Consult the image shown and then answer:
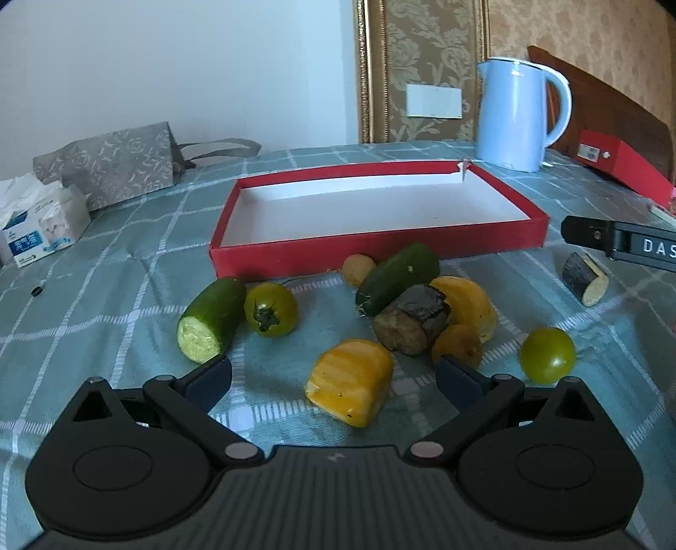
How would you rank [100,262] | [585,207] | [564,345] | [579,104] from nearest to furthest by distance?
[564,345], [100,262], [585,207], [579,104]

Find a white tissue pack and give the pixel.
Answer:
(40,226)

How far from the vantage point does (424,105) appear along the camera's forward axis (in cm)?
72.1

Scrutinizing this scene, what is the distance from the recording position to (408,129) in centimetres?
74.9

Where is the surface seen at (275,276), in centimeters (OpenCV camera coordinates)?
(-4.7, -0.5, 24.9)

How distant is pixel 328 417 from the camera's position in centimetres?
15.0

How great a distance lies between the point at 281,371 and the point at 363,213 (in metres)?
0.220

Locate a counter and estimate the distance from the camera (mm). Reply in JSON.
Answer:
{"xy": [105, 270], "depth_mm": 277}

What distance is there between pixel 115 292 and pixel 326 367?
0.222 meters

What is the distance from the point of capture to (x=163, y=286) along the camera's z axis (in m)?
0.250

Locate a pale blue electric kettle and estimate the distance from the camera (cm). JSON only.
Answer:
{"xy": [513, 114], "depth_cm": 48.4}

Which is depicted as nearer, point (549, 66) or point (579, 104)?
point (549, 66)

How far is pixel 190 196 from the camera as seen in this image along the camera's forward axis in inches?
17.22

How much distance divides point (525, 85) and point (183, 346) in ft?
2.238

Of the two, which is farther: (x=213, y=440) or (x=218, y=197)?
(x=218, y=197)

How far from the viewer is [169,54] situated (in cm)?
55.5

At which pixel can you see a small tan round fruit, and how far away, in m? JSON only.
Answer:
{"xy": [358, 269], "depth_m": 0.227}

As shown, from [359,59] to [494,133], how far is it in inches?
14.04

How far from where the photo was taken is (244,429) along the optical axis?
0.475 feet

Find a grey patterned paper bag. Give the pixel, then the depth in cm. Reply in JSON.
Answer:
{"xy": [110, 169], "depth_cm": 41.8}

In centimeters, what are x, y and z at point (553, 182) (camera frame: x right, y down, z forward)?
(41.9, -19.0, 47.9)

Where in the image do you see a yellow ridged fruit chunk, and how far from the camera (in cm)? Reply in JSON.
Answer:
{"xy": [350, 387], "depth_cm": 14.0}

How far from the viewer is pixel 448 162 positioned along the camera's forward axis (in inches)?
16.13
